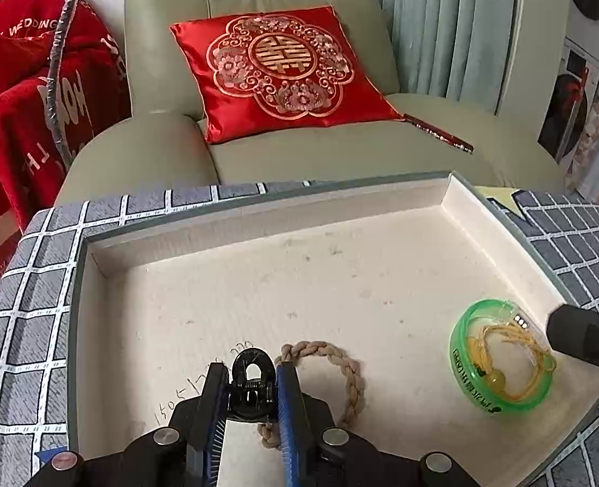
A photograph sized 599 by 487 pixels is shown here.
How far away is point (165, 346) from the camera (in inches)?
6.42

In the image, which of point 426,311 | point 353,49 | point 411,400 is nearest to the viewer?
point 411,400

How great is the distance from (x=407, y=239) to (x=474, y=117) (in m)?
0.652

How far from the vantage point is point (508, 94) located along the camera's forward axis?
2.584 ft

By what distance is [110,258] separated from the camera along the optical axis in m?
0.191

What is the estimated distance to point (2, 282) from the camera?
18.4 cm

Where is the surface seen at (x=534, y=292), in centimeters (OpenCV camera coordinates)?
(17.5, 2.8, 20.1)

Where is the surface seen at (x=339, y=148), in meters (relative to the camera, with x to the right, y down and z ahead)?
(0.071, -0.164, 0.560)

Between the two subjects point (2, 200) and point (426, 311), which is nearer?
point (426, 311)

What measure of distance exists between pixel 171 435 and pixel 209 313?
114 mm

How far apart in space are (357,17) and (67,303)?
3.309ft

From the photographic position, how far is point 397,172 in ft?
1.647

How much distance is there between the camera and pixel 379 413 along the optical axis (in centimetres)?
14.4

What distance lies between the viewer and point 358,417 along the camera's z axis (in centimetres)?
14.3

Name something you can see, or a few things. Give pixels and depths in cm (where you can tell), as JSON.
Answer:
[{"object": "braided brown bracelet", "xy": [337, 367]}, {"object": "small black clip", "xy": [250, 377]}, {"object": "shallow white tray", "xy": [359, 236], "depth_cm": 24.1}, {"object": "green bangle", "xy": [470, 388]}, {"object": "yellow cord necklace", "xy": [515, 343]}, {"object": "red cushion", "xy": [282, 66], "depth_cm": 62.3}]

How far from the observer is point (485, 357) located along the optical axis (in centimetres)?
15.9

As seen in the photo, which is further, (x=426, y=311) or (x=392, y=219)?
(x=392, y=219)

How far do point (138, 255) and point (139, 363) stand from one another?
0.251 ft
